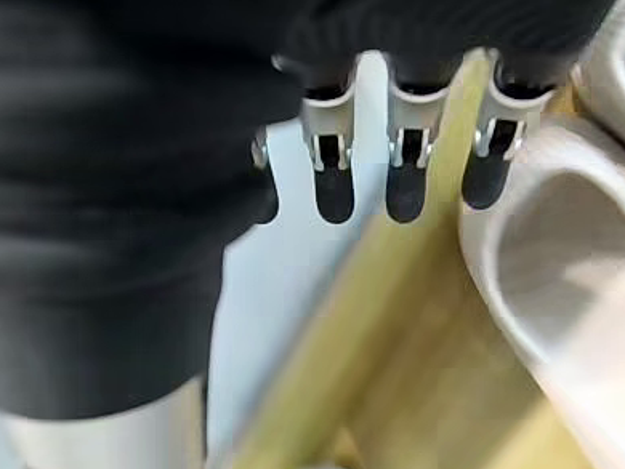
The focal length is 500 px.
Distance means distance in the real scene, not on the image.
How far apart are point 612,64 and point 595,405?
0.152 metres

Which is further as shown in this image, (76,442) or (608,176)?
(608,176)

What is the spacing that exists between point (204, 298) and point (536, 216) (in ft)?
0.775

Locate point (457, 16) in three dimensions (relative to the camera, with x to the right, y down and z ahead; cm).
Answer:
(1.7, -2.5, 6.5)

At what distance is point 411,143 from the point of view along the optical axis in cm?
14.1

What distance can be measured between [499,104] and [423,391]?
25.8cm

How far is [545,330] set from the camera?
0.801ft

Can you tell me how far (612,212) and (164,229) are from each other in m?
0.242

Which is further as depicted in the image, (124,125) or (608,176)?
(608,176)

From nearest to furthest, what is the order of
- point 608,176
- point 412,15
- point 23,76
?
point 23,76, point 412,15, point 608,176

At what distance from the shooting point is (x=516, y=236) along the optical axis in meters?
0.262

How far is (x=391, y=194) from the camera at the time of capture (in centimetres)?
15.7

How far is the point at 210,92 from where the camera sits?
0.050m

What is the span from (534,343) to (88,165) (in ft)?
0.800

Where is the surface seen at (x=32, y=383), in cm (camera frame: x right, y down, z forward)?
(-2.7, 1.4, 4.8)

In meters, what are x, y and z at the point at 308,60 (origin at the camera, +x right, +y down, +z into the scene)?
(0.000, -0.021, 0.067)

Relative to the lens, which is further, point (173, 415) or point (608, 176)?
point (608, 176)

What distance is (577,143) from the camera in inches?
9.85

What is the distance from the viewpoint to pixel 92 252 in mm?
45

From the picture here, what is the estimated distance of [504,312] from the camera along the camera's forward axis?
25.7cm

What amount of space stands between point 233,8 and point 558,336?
23.8 centimetres

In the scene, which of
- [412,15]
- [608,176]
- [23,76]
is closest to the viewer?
[23,76]

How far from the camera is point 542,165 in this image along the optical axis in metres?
0.251
